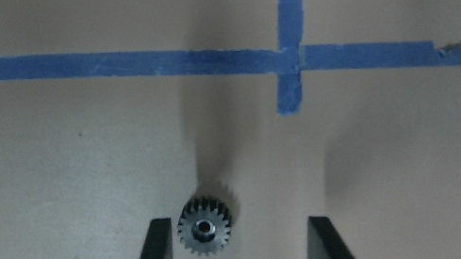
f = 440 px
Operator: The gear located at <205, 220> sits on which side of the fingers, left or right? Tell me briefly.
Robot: Looks like left.
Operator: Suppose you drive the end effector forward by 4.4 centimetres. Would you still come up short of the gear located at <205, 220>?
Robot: No
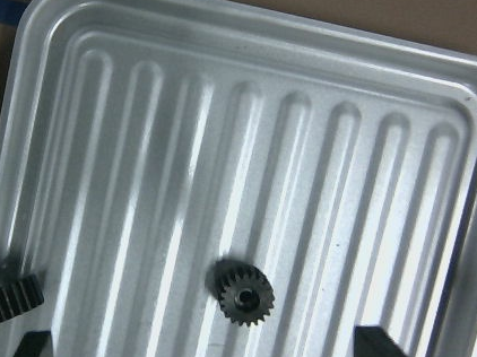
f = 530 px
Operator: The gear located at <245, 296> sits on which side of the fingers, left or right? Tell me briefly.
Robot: Looks like right.
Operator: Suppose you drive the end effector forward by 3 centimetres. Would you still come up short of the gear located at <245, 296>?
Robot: Yes
